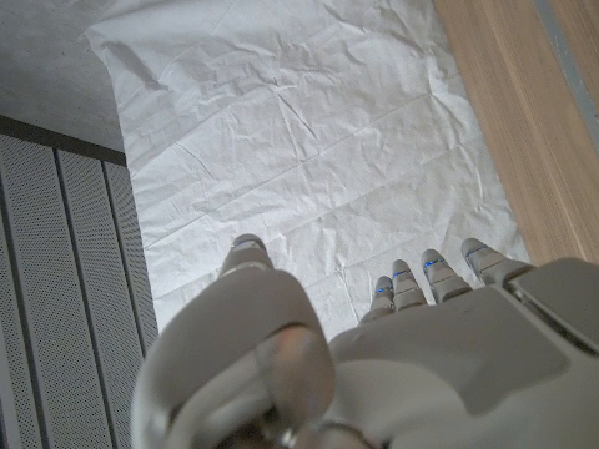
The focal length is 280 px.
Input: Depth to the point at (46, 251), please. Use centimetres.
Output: 129.1 cm
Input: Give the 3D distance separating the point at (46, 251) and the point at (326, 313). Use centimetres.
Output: 129.7 cm
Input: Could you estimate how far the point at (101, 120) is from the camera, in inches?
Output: 58.4 in
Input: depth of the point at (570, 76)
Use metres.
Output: 0.229 m
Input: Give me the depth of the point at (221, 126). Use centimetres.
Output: 71.5 cm
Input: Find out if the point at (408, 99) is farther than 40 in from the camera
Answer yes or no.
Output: no
